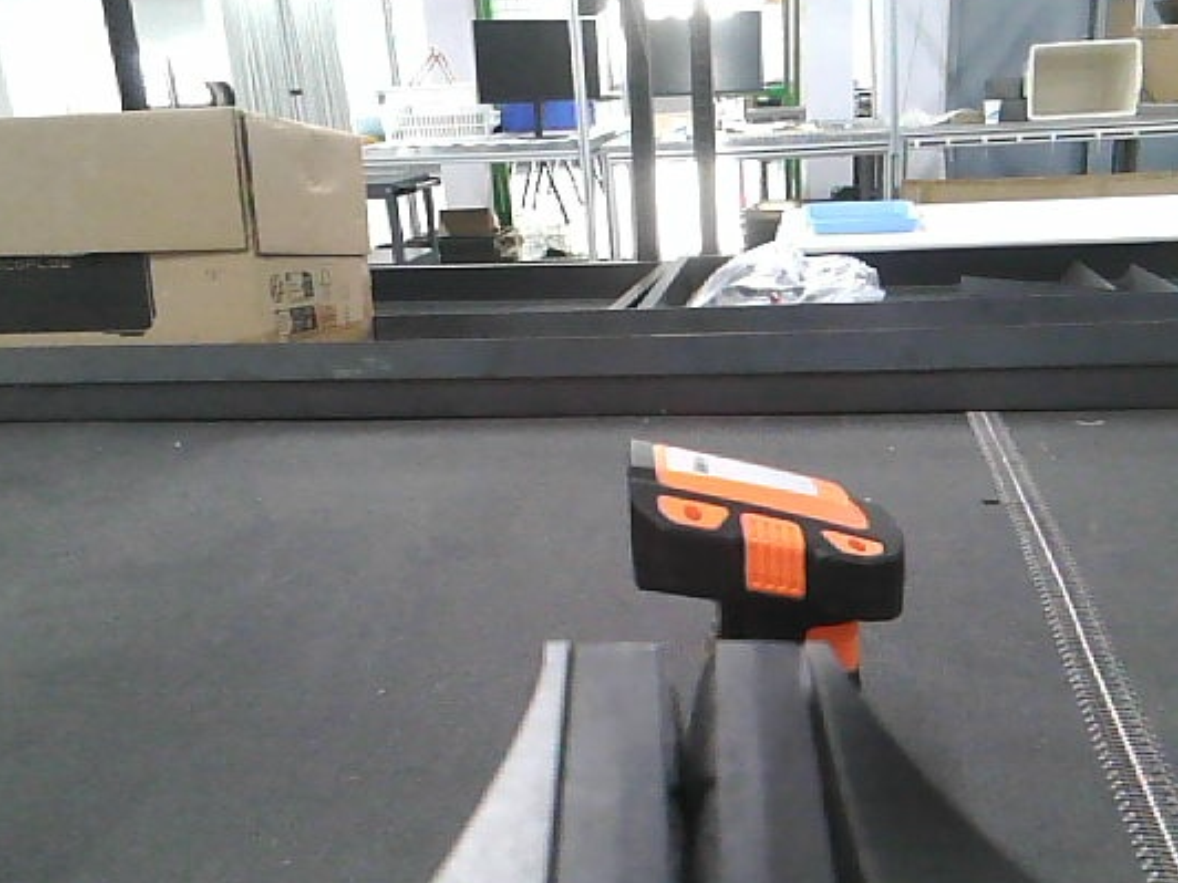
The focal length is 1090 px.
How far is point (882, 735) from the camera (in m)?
0.097
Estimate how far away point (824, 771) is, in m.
0.091
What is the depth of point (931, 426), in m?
0.950
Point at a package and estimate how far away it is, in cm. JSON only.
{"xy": [182, 224], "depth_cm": 104.7}
